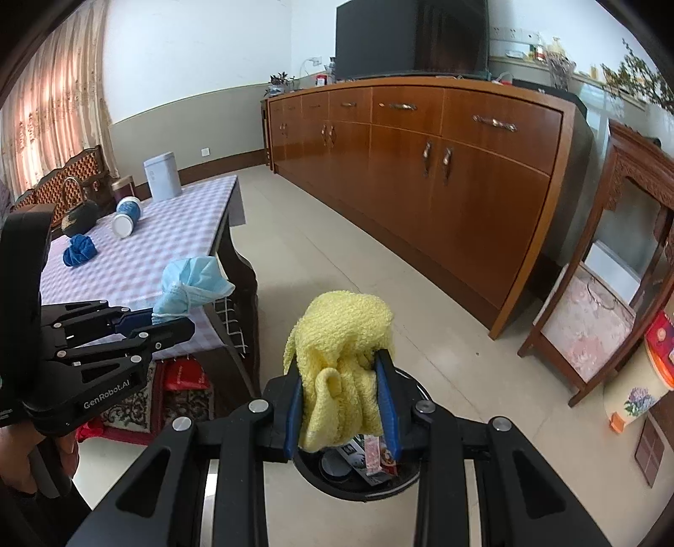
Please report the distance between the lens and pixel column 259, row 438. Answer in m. 0.07 m.
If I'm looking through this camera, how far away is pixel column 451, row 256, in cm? 84 cm.
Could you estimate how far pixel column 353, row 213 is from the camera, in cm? 133 cm.
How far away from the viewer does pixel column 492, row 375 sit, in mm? 659 mm.
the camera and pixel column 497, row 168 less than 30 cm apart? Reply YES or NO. NO.
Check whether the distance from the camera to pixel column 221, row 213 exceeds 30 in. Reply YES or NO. NO.
